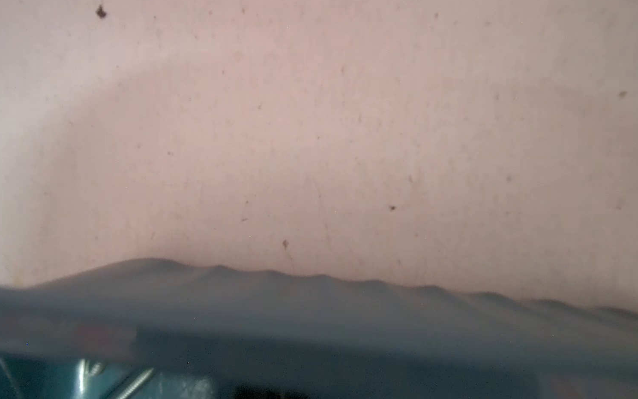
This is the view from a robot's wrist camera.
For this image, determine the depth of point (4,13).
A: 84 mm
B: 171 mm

A

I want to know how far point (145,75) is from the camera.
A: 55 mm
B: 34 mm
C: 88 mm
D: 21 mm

C

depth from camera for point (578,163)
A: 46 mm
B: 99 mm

B

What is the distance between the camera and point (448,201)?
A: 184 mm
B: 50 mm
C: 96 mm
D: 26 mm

C

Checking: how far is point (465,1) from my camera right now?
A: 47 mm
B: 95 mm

B

